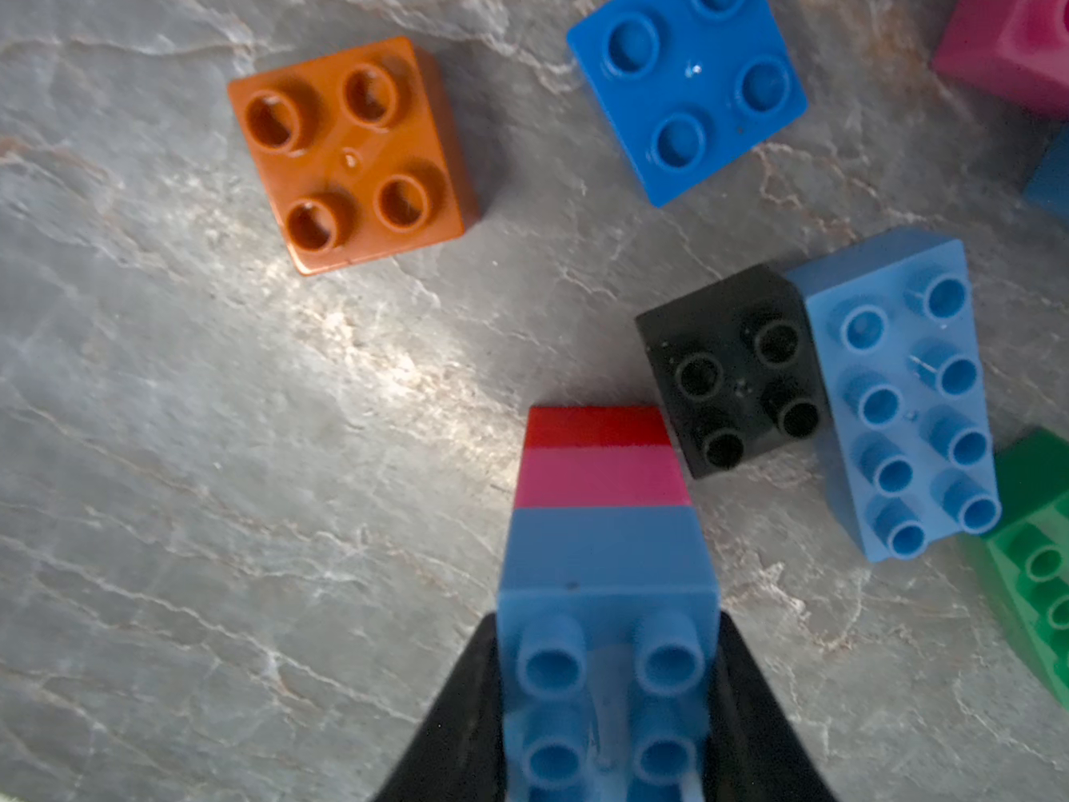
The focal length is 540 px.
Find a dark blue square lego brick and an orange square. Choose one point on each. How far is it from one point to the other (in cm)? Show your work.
Dark blue square lego brick: at (681, 54), depth ≈ 9.1 cm
Orange square: at (345, 121), depth ≈ 9.0 cm
Offset in the image plane ≈ 5.7 cm
Depth offset = 9.1 - 9.0 = 0.1 cm
Total distance = sqrt(offset in the image plane^2 + depth offset^2) = sqrt(5.7^2 + 0.1^2) = 5.7 cm
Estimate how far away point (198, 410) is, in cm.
12.4
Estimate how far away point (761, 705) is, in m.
0.07
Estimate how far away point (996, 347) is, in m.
0.13
